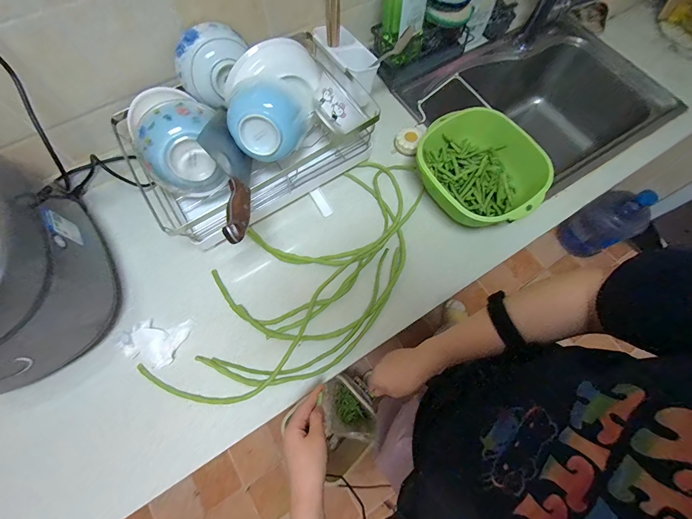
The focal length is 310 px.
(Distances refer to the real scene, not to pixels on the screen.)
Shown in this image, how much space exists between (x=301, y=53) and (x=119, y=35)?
0.288 m

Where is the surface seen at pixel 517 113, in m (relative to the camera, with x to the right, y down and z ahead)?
(0.550, -0.466, 1.007)

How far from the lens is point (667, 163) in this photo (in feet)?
3.356

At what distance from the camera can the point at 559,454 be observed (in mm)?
220

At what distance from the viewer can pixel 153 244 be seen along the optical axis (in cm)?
60.9

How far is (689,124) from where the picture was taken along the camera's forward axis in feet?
2.840

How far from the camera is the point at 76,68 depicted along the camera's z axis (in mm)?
498

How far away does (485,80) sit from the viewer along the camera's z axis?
37.21 inches

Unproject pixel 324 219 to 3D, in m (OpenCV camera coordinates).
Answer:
(-0.043, -0.081, 0.639)

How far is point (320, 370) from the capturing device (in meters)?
0.526

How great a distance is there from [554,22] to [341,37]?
22.59 inches

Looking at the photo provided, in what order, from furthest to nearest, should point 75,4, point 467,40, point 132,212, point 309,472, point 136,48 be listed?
1. point 467,40
2. point 132,212
3. point 136,48
4. point 75,4
5. point 309,472

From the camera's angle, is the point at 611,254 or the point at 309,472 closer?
the point at 309,472

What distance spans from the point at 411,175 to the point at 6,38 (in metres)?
0.656

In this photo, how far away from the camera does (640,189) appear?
1137 millimetres

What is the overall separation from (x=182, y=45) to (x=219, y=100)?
94 mm

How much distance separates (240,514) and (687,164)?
1.869 m

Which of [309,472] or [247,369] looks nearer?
[309,472]

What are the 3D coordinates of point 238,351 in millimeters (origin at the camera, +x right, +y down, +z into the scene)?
(-186, 159, 543)

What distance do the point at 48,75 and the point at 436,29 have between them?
2.387ft

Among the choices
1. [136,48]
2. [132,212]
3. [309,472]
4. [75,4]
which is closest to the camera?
[309,472]

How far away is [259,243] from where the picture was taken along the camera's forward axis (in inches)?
23.98

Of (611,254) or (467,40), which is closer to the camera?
(467,40)
